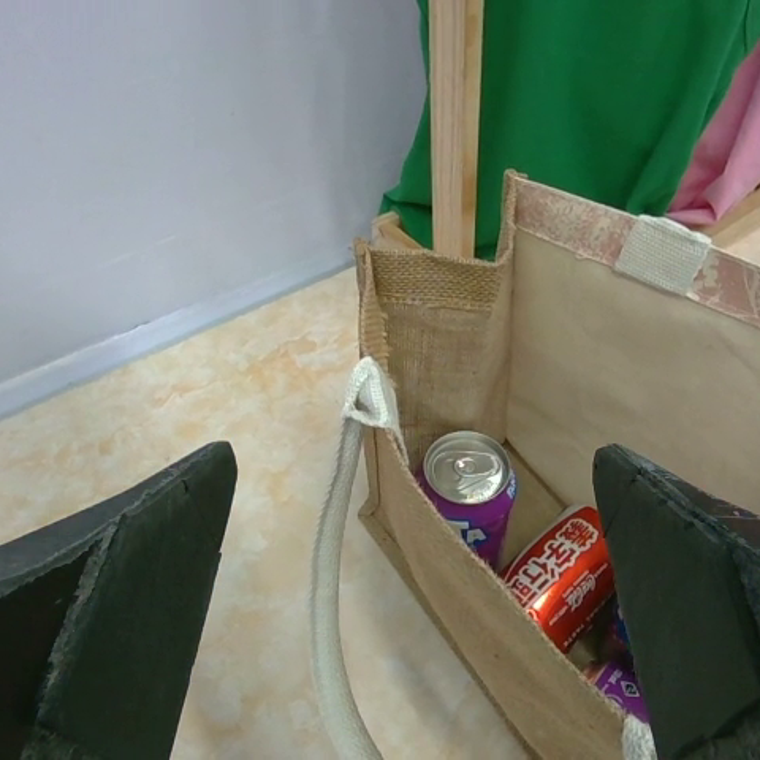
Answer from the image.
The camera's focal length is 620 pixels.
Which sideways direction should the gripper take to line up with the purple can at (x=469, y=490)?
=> right
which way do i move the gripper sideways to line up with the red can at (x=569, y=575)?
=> right
